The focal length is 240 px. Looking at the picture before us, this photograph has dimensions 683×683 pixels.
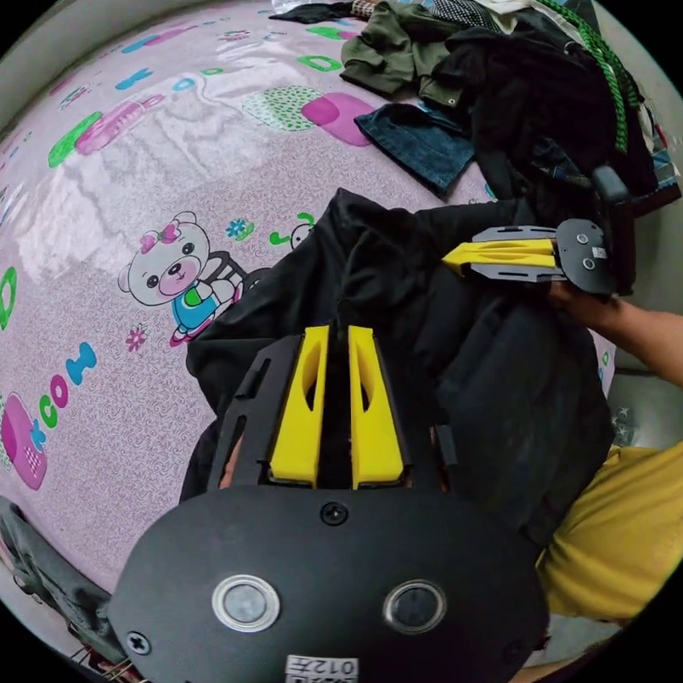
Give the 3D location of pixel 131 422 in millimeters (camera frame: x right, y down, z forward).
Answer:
(-241, 97, 199)

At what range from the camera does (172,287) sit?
0.22 m

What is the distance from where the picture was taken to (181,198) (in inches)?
9.03

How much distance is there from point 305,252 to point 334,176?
0.14 meters

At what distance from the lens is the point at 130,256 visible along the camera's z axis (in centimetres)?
20.9

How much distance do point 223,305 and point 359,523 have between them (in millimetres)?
248

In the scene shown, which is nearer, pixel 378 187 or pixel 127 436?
pixel 127 436

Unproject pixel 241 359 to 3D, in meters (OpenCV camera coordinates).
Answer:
(-0.087, 0.016, 0.197)

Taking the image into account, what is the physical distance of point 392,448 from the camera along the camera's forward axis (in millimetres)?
70

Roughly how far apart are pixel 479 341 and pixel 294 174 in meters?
0.30

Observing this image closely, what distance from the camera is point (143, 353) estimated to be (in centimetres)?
21.0

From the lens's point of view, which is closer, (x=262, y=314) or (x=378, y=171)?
(x=262, y=314)

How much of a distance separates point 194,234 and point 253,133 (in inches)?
7.55

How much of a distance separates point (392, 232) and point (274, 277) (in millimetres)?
133

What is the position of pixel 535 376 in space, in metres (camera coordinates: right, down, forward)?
(0.200, 0.037, 0.197)

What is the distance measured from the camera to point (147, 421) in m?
0.21

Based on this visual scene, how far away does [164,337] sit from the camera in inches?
8.59

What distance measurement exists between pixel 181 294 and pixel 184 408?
4.98 inches

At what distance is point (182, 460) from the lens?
8.37 inches

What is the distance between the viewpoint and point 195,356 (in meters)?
0.19
